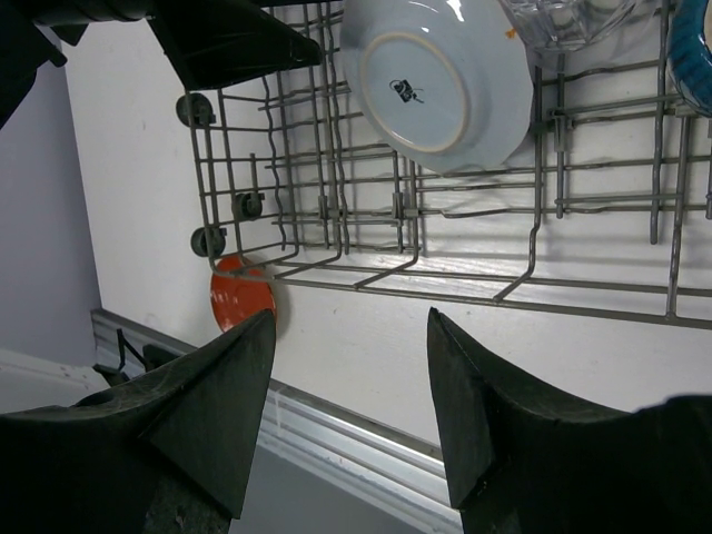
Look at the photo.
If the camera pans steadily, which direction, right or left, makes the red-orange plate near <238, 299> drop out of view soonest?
right
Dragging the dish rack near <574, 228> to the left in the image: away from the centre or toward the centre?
toward the centre
